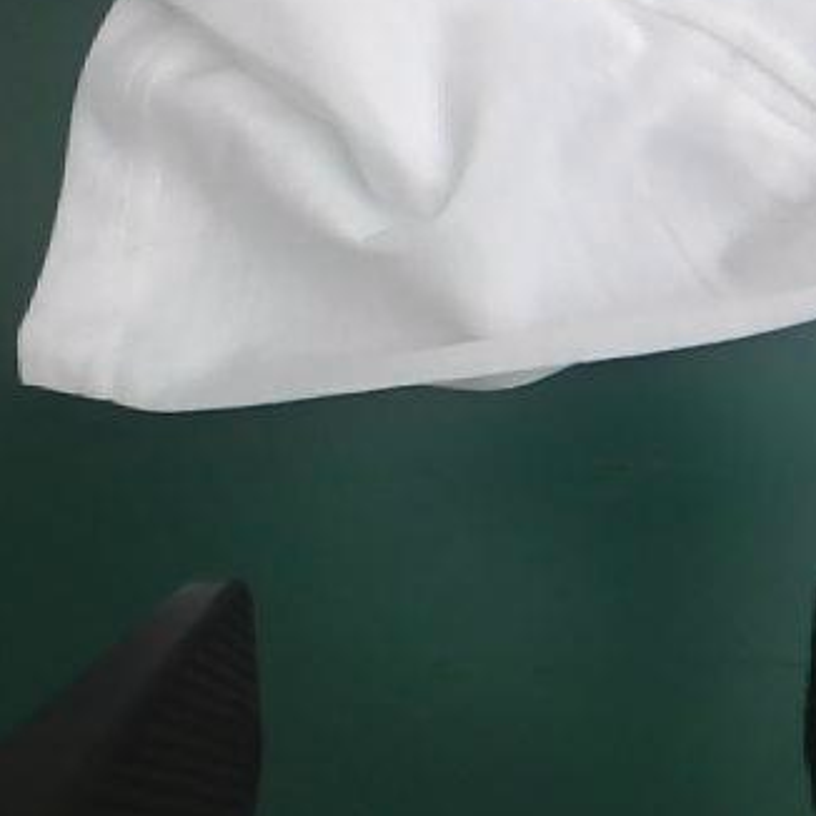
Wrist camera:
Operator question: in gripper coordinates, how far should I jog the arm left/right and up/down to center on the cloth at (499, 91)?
left 0.2 in, up 1.2 in
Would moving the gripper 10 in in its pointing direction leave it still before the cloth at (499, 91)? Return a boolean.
false
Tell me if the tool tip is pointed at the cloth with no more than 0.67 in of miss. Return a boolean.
false
